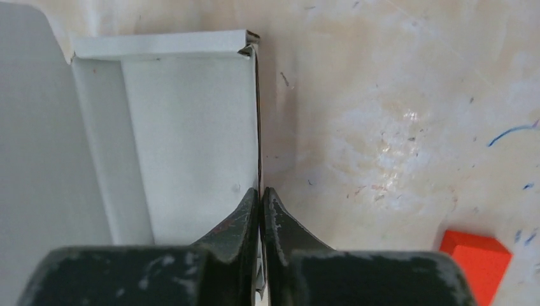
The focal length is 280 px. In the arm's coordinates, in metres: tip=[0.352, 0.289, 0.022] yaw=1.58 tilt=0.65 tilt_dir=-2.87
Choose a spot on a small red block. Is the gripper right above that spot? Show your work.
Small red block: pixel (483, 257)
Spot straight below the gripper: (263, 191)
Gap right in the picture ≈ 0.107 m
Gap up in the picture ≈ -0.021 m
Picture right, in the arm's axes = (cos(yaw), sin(yaw)) = (cos(1.58), sin(1.58)) = (-0.009, 1.000)
Picture up, in the arm's axes = (-sin(yaw), cos(yaw)) = (-1.000, -0.009)
Move = gap right × picture right + gap up × picture up = 0.107 × (-0.009, 1.000) + (-0.021) × (-1.000, -0.009) = (0.020, 0.107) m
Goal = tip + move = (0.352, 0.289) + (0.020, 0.107) = (0.372, 0.396) m
Length of the move = √(0.020² + 0.107²) = 0.109 m
Lined up (within 0.02 m)? 0.109 ≥ 0.02, so no
